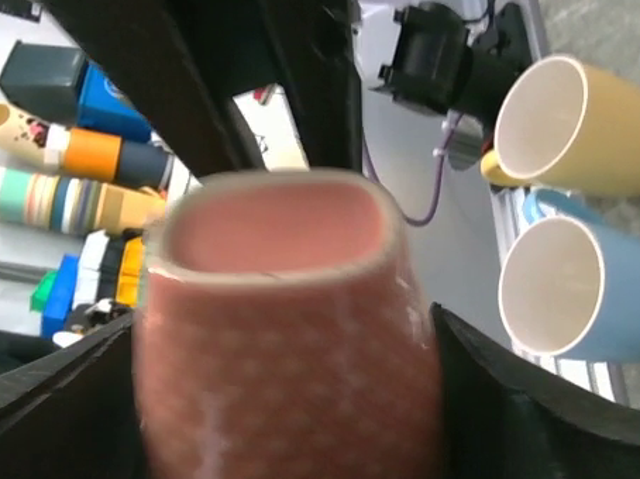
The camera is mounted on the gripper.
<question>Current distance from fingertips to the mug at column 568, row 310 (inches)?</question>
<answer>10.0 inches</answer>
